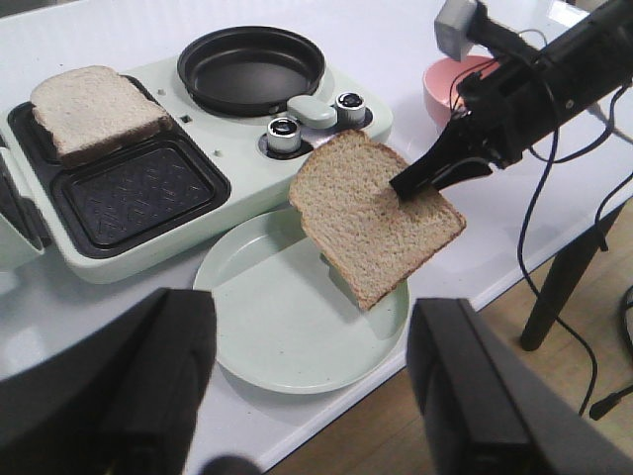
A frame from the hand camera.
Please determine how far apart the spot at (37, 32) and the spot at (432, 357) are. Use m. About 0.847 m.
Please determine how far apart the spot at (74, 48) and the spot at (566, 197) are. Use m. About 0.688 m.
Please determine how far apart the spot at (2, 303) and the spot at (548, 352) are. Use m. About 1.247 m.
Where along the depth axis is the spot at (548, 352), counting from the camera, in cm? About 126.9 cm.
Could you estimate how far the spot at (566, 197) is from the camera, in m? About 0.529 m.
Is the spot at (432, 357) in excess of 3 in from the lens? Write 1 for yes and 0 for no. 1
